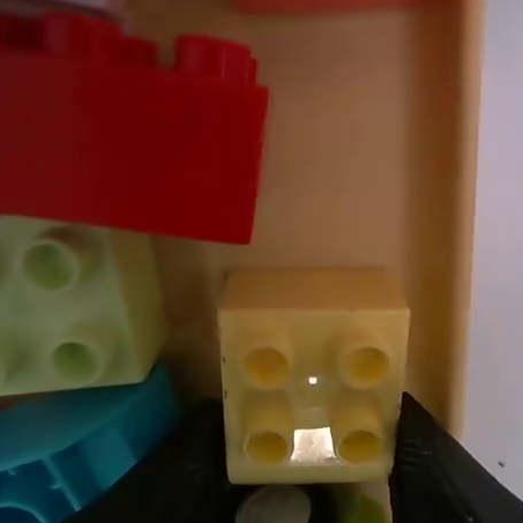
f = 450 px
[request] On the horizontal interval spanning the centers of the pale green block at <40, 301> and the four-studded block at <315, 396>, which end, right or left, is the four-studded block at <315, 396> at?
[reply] right
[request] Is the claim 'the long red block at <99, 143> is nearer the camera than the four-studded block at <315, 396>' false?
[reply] no
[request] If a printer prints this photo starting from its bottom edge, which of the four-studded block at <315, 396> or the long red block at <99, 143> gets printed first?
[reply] the four-studded block
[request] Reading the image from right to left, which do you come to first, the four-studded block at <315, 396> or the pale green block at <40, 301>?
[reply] the four-studded block
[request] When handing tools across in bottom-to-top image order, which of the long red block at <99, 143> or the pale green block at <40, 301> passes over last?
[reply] the long red block
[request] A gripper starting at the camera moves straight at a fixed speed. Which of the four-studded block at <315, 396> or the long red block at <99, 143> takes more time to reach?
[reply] the four-studded block
